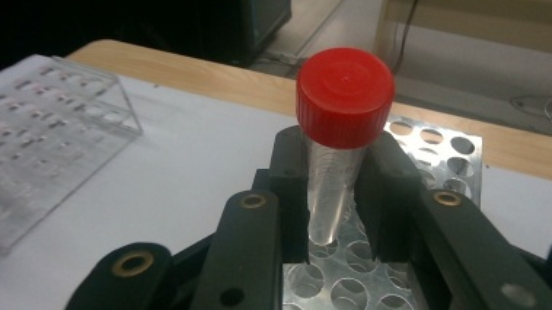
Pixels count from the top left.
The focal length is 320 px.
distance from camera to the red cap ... 2 in
